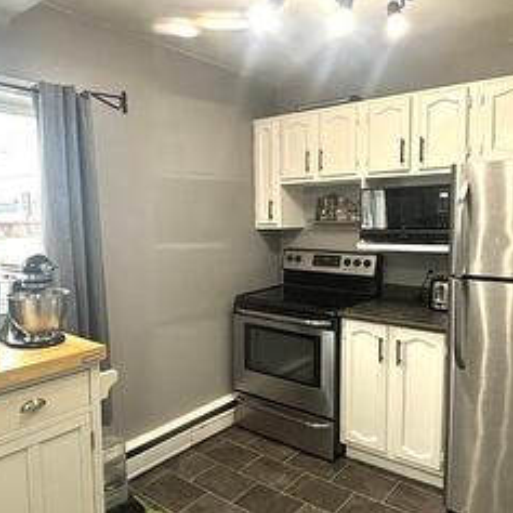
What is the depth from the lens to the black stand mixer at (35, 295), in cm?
181.7
